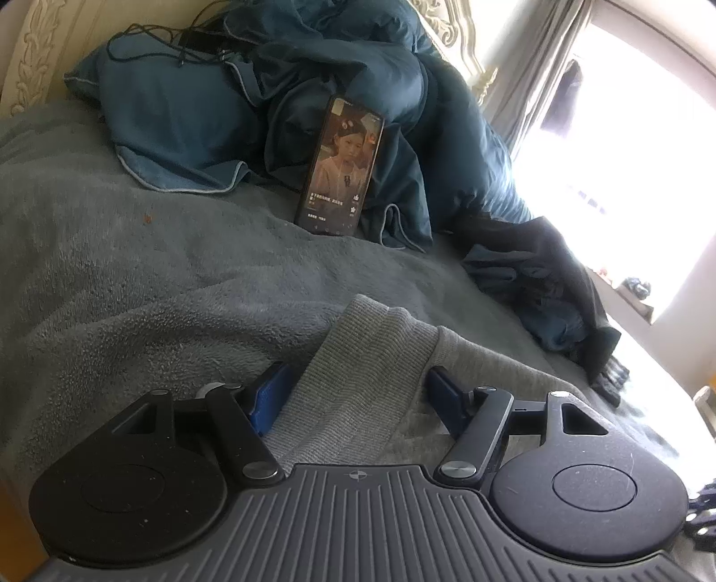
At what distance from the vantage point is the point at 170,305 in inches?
5.07

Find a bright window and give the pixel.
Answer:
[627, 134]

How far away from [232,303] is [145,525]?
123 mm

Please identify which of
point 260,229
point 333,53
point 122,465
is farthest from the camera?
point 333,53

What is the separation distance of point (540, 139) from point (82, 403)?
8.430ft

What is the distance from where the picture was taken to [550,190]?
2.12 metres

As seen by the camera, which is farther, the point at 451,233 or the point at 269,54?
the point at 451,233

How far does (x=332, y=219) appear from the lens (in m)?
0.35

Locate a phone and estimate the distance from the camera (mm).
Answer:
[343, 170], 344 mm

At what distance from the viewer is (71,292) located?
112 mm

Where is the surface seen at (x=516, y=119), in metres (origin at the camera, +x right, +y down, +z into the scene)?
(0.954, -1.070, 1.685)

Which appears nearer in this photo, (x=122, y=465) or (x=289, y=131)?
(x=122, y=465)

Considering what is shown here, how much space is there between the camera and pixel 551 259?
0.43 meters

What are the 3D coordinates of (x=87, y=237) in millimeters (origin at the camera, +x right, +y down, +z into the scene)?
(-147, -32, 136)

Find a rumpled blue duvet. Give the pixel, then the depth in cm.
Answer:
(202, 112), 29.9 cm

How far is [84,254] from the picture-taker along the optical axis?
12.7 cm

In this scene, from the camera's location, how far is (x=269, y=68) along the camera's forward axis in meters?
0.35

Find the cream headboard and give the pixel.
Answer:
(31,58)

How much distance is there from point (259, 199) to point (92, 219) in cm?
18.7

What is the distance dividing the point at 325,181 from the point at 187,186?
0.469 ft

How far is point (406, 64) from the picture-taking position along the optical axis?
385mm
